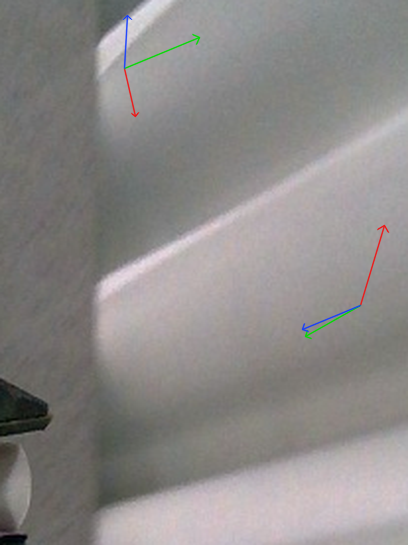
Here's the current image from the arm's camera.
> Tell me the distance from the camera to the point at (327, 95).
42.4 centimetres
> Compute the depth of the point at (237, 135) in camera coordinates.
46.2 centimetres
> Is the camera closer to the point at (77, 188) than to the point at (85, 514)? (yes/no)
no
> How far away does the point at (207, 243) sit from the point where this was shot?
37.3 centimetres
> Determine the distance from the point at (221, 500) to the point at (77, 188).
20.4 centimetres
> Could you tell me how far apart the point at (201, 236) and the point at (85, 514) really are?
14.4 centimetres
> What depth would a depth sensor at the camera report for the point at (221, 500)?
33.1 centimetres
